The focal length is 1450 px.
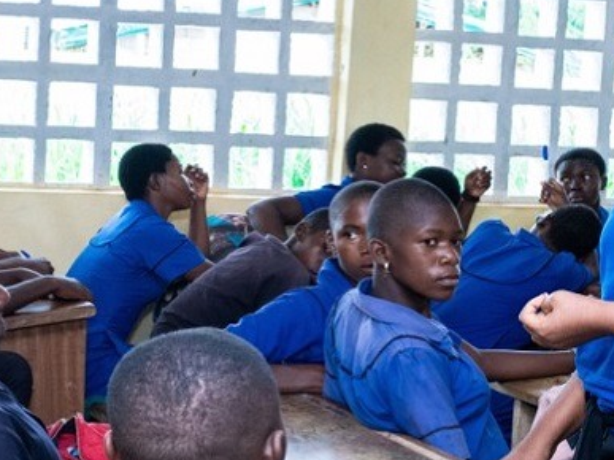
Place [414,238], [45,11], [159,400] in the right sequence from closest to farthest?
1. [159,400]
2. [414,238]
3. [45,11]

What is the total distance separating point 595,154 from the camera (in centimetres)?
646

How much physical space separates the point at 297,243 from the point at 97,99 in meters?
2.43

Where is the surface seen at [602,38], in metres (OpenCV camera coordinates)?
(1.48, -0.96, 7.22)

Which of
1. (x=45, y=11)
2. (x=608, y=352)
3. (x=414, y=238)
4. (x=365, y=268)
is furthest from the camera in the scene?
(x=45, y=11)

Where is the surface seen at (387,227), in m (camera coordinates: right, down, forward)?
(0.17, 0.00, 3.04)

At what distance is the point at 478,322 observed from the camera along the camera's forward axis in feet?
13.7

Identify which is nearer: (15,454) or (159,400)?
(159,400)

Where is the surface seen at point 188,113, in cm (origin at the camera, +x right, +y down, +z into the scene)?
(-55, -54, 672)

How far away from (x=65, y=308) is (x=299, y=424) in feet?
5.09

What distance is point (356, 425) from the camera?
2.79 m

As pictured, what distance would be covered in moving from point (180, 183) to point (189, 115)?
1.44 m

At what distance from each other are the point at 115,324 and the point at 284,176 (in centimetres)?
221

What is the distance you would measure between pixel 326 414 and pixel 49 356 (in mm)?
1590

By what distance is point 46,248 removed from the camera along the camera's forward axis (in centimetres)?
648

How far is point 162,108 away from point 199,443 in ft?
16.9

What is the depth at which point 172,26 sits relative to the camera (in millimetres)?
6630

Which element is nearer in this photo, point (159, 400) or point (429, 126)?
point (159, 400)

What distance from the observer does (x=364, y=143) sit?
613 cm

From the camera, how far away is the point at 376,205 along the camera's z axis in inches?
123

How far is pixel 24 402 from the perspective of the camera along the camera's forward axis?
12.9 feet

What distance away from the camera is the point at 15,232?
21.2 ft

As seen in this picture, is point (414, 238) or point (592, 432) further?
point (414, 238)
